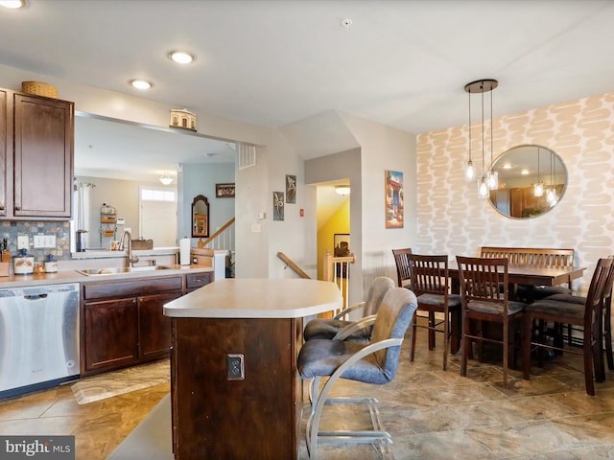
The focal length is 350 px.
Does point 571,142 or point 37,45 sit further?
point 571,142

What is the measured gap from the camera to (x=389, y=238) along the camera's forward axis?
4824 millimetres

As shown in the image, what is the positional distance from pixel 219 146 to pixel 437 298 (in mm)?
4246

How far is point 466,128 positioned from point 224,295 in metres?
4.24

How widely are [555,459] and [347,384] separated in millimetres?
1393

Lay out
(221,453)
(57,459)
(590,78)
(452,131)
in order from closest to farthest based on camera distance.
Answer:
(221,453), (57,459), (590,78), (452,131)

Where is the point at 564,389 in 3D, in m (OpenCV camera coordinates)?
(2.00, 1.24, 2.72)

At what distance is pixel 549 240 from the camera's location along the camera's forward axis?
13.3 feet

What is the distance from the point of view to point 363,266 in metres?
4.47

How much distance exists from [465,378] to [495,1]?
2789 millimetres

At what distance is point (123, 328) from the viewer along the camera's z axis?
3.05 metres

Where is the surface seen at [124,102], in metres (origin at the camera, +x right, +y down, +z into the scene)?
(-1.81, -1.27, 3.47)

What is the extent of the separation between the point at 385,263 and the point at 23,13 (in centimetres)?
424

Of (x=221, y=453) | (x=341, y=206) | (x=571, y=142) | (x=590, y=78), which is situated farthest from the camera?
(x=341, y=206)

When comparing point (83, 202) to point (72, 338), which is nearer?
point (72, 338)

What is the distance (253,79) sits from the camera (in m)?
3.19

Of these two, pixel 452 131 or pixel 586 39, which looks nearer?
pixel 586 39

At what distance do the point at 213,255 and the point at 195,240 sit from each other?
395 cm

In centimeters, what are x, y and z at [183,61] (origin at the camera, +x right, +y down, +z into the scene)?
(-100, -136, 283)

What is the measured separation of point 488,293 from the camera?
2959 millimetres

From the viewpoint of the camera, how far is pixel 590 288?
2.64 meters

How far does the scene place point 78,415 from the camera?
2354mm

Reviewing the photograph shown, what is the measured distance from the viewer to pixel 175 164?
294 inches
